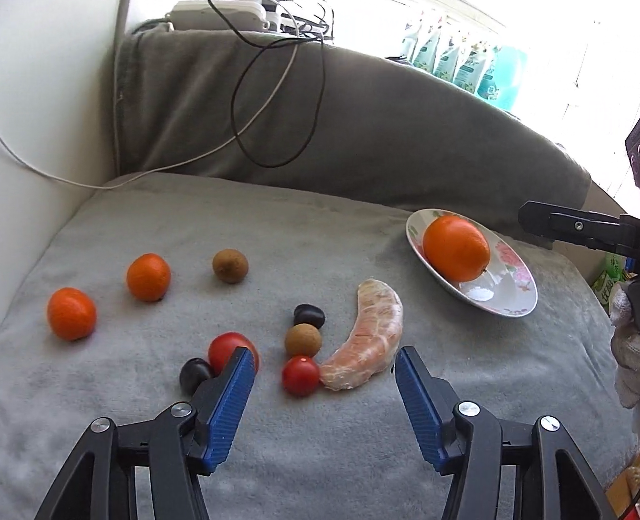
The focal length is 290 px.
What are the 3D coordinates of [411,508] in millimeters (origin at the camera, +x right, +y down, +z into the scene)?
(54, 145, 119)

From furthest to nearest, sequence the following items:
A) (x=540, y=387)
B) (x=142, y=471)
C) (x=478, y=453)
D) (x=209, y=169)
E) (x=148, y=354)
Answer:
(x=209, y=169) > (x=540, y=387) > (x=148, y=354) > (x=142, y=471) > (x=478, y=453)

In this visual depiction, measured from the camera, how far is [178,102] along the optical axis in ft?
0.967

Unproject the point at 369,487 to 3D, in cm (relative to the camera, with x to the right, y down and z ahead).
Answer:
(2.8, 13.0, 12.9)

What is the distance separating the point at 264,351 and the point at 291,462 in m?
0.080

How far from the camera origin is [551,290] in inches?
13.70

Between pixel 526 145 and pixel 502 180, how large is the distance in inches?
3.00

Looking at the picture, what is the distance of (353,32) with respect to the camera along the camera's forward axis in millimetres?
635

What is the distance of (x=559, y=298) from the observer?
33.6 centimetres

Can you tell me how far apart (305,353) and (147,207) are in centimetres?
23.7

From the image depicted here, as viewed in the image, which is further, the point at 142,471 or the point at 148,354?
the point at 148,354

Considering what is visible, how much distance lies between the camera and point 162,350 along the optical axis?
0.555 feet

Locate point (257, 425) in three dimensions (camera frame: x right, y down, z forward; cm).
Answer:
(-3.7, 9.6, 14.9)

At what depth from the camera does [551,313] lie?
11.94 inches

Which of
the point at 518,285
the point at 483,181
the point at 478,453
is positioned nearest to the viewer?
the point at 478,453

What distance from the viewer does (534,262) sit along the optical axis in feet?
1.302

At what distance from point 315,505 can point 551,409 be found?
0.231 metres

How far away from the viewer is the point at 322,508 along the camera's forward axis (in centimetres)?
11.6

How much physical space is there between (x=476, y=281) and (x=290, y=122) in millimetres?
294

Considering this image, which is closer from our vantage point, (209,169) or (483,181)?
(209,169)

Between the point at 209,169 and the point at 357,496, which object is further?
the point at 209,169

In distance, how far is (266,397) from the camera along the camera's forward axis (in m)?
0.165

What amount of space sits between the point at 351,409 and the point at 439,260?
0.567 feet
